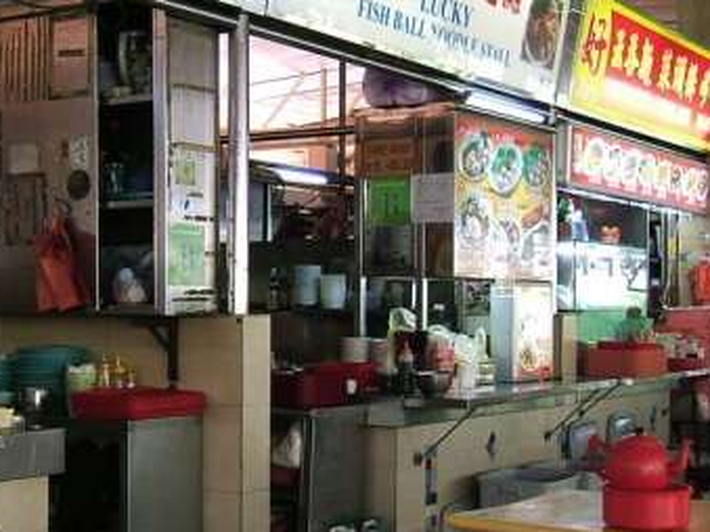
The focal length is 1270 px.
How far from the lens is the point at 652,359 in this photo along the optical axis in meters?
9.38

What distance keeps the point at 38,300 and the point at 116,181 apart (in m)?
0.67

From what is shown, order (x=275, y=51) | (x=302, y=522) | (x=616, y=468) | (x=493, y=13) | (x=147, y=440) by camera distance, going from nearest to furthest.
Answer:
(x=616, y=468) < (x=147, y=440) < (x=302, y=522) < (x=493, y=13) < (x=275, y=51)

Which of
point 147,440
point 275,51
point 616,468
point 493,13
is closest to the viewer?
point 616,468

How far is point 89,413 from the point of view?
556 centimetres

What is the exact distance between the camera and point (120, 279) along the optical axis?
574 centimetres

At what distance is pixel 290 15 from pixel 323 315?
100 inches

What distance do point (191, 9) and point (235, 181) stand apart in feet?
2.61

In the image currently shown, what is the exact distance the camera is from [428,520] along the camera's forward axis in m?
7.26

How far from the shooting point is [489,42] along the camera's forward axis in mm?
7938

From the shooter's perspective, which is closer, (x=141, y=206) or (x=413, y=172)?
(x=141, y=206)

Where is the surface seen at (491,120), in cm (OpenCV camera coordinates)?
(86, -92, 827)

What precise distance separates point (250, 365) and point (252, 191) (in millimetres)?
3501

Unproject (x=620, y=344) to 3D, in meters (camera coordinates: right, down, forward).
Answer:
(1.90, 0.57, 9.31)

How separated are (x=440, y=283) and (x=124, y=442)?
10.9 ft

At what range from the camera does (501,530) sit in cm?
341

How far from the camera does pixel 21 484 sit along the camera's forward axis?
176 inches

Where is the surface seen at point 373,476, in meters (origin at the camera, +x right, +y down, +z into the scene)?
(0.10, 1.16, 7.04)

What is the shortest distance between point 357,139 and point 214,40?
2.33 m

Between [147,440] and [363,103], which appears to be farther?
[363,103]

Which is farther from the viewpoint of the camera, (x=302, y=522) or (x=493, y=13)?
(x=493, y=13)

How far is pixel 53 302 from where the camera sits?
582 centimetres

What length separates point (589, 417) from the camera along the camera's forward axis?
9.26 metres
